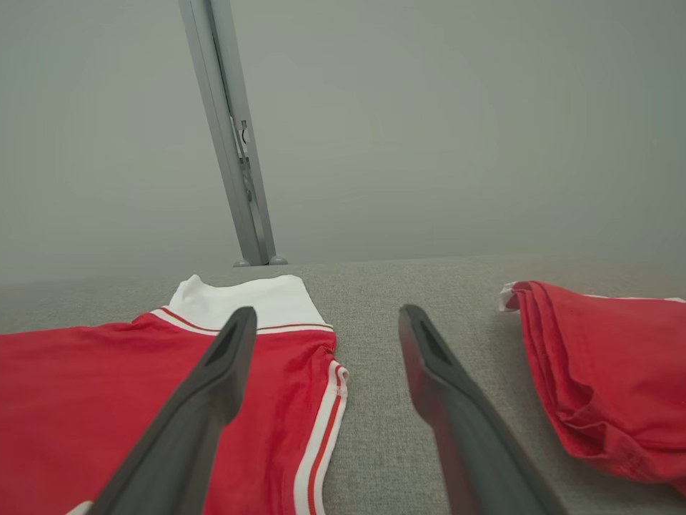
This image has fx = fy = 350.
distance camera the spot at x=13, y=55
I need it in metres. about 0.589 metres
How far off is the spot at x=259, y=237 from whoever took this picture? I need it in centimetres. about 72.6 centimetres
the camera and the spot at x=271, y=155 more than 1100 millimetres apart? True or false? false
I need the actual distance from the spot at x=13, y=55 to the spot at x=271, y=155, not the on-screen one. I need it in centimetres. about 48.1 centimetres
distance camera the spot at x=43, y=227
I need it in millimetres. about 732 millimetres
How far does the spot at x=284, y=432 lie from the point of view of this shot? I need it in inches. about 7.7 inches
